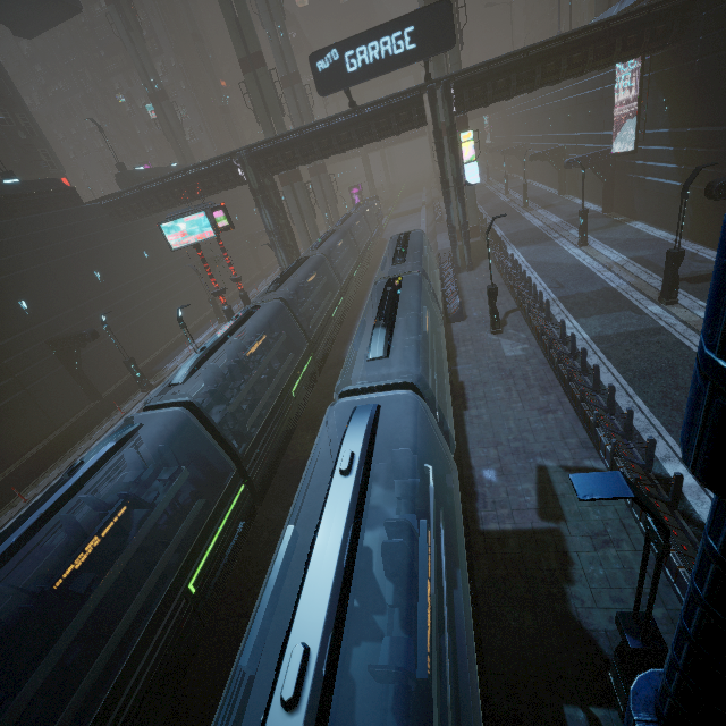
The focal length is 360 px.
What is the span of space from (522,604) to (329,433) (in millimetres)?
10467

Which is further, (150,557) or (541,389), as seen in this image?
(541,389)

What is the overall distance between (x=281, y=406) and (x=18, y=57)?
8643 centimetres

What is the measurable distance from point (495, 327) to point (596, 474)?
15136 mm

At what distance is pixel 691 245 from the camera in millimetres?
21250

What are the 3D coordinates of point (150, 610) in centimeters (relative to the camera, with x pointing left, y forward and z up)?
(475, 810, -553)

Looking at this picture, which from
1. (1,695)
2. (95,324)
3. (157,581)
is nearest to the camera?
(1,695)

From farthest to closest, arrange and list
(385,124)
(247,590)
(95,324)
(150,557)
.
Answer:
(95,324) → (385,124) → (247,590) → (150,557)

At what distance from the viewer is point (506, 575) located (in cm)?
873

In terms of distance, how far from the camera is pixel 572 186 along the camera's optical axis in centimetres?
3925

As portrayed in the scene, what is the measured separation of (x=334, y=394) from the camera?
1991 centimetres

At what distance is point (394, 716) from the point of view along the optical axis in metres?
4.57

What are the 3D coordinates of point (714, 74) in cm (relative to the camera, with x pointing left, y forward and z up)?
(-1748, 1808, 1438)

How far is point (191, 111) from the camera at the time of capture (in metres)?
59.8

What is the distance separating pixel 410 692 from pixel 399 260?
14.6 meters

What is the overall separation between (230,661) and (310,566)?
8.12 m

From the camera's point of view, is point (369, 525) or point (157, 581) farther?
point (157, 581)

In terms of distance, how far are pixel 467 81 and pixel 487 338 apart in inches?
611

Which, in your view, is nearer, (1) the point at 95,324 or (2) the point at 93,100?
(1) the point at 95,324

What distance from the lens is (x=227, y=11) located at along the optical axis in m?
29.3

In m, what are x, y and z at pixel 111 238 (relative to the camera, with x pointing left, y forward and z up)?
(20.08, 29.02, 9.93)

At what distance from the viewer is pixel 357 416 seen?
7023mm

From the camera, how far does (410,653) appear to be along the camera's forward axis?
4.81 meters
